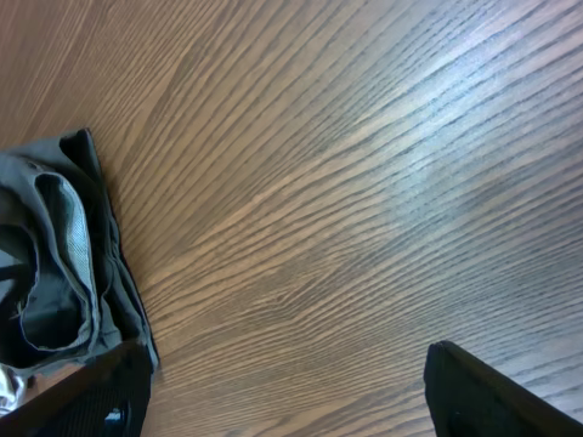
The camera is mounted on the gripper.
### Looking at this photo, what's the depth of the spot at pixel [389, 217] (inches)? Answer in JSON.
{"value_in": 9.7}

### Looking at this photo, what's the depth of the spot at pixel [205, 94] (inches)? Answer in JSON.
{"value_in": 11.7}

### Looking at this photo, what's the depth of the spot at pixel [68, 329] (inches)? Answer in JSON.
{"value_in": 15.3}

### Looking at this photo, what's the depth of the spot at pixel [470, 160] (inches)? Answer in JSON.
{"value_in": 8.5}

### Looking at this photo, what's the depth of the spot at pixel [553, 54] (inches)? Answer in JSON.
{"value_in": 7.4}

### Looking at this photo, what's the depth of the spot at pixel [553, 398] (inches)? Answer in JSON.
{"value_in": 8.7}

